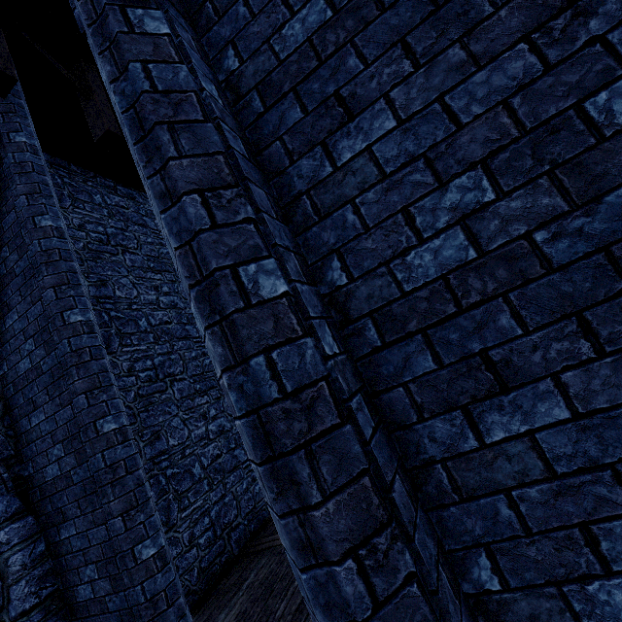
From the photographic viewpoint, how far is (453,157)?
4.68 feet

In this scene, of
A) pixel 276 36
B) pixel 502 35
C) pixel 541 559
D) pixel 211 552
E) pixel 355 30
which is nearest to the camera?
pixel 541 559

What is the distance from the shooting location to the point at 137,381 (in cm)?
644

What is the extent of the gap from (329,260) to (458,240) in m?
0.62

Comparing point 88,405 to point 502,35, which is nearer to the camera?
point 502,35

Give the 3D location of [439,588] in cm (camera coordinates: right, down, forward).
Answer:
(49, 105, 117)

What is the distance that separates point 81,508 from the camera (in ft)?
12.6

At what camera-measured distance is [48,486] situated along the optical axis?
411 cm

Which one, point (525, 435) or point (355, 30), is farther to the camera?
point (355, 30)

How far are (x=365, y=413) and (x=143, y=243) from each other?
8895 millimetres

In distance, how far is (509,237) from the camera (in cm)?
134

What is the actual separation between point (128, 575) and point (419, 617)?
393 centimetres

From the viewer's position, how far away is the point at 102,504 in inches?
146

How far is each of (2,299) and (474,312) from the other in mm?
6182

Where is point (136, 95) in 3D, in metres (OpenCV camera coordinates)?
(-0.81, -1.00, 1.44)

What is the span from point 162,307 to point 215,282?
757 centimetres

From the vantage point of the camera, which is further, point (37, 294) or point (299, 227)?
point (37, 294)

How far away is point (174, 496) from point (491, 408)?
21.5 ft

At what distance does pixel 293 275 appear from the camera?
1423 millimetres

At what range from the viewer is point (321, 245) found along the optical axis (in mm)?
1664

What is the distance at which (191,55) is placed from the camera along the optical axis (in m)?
1.68

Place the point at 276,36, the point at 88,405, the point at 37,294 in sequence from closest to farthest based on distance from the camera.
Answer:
the point at 276,36
the point at 88,405
the point at 37,294

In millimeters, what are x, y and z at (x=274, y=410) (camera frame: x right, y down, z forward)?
(-133, 363, 1135)
